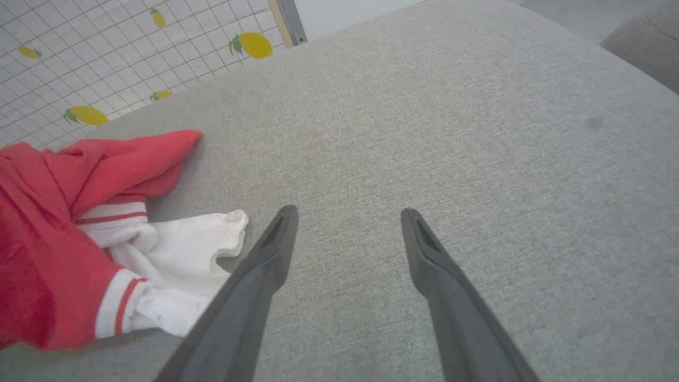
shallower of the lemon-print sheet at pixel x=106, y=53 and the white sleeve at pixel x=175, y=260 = The white sleeve
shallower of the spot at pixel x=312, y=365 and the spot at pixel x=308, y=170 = The spot at pixel x=312, y=365
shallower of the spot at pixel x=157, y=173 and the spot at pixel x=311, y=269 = The spot at pixel x=311, y=269
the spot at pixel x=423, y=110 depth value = 22.1 cm
